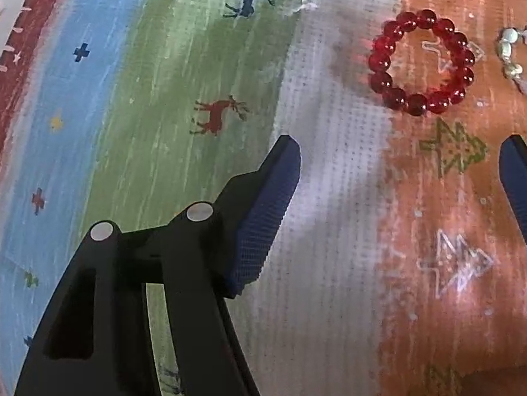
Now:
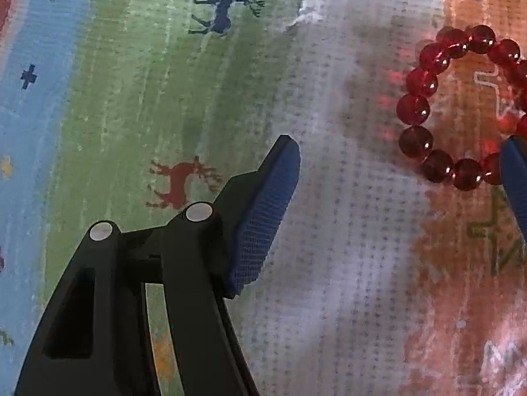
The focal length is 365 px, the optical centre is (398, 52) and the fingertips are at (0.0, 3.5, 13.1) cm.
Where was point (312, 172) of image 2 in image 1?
[311, 102]
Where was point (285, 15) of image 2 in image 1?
[292, 4]
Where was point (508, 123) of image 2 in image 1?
[446, 75]
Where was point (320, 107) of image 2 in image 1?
[317, 61]
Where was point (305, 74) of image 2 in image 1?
[307, 41]
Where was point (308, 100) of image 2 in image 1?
[309, 56]
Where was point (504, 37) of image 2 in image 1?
[443, 17]
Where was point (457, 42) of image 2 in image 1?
[410, 20]
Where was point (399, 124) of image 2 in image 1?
[370, 73]
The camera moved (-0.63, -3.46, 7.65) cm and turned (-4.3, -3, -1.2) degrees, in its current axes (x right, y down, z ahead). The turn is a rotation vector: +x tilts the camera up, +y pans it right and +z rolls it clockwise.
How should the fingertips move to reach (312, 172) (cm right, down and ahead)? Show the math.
Match in image 1: (311, 102)
Lens distortion: small
With the camera's turn undone = (311, 102) rotated by (4.3, 3, 1.2) degrees = (331, 72)
Shift in y = 72 - 172 = -100 px
Pixels from centre = 72 - 52 = 20 px
Depth = (focal length * move down - pixels from centre * move ahead) / shift = (365 * (-3.46) - 20 * 7.65) / (-100) = (-1262.9 - 153) / (-100) = -1415.9 / (-100) = 14.2 cm
Right of the camera: about -3.5 cm
Down from the camera: about 4.9 cm
Offset = (right, down, depth) - fingertips = (-3.5, 4.9, 14.2) - (0.0, 3.5, 13.1) = (-3.5, 1.4, 1.1) cm
Between the fingers? maybe
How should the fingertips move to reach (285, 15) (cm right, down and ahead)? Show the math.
Match in image 1: (292, 4)
Lens distortion: small
With the camera's turn undone = (292, 4) rotated by (4.3, 3, 1.2) degrees = (313, -25)
Shift in y = -25 - 15 = -40 px
Pixels from centre = -25 - 52 = -77 px
Depth = (focal length * move down - pixels from centre * move ahead) / shift = (365 * (-3.46) - (-77) * 7.65) / (-40) = (-1262.9 - (-589.05)) / (-40) = -673.85 / (-40) = 16.8 cm
Right of the camera: about -5.4 cm
Down from the camera: about -1.8 cm
Offset = (right, down, depth) - fingertips = (-5.4, -1.8, 16.8) - (0.0, 3.5, 13.1) = (-5.4, -5.3, 3.7) cm
Between the fingers? no
